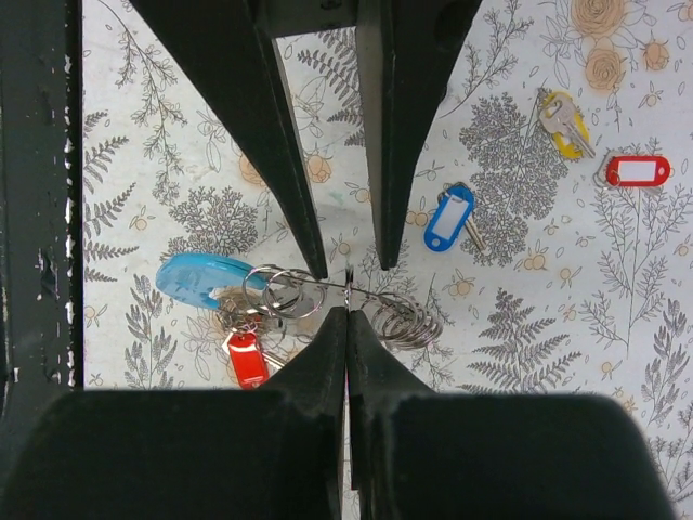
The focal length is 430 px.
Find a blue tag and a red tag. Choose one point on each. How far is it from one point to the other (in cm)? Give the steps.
Blue tag: pixel (456, 208), depth ≈ 29.9 cm
Red tag: pixel (626, 170), depth ≈ 30.4 cm
Gap in the image plane ≈ 12.9 cm
Depth gap = 30.4 − 29.9 = 0.5 cm
Total distance = √(gap in the image plane² + depth gap²) = √(12.9² + 0.5²) = 12.9 cm
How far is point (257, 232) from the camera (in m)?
0.294
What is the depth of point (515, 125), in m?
0.296
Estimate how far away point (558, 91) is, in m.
0.292
